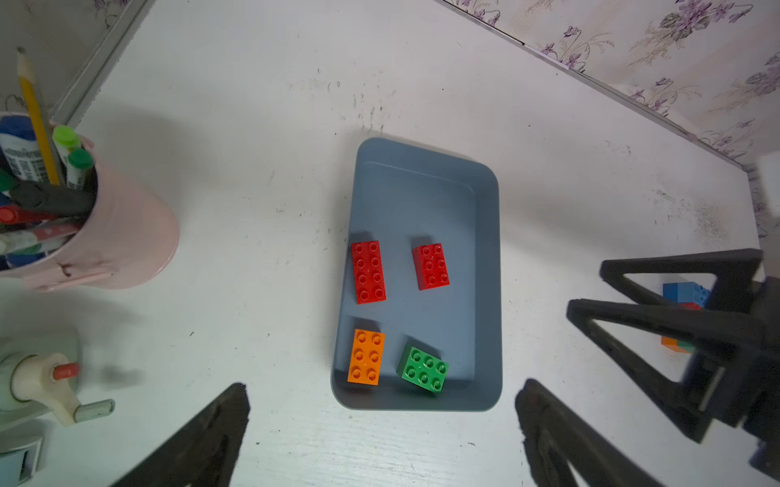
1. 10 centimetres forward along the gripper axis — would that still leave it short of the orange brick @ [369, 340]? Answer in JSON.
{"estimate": true}
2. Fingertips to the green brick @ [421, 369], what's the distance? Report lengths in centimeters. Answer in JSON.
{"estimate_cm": 21.8}
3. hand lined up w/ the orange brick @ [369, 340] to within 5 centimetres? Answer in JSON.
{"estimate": false}
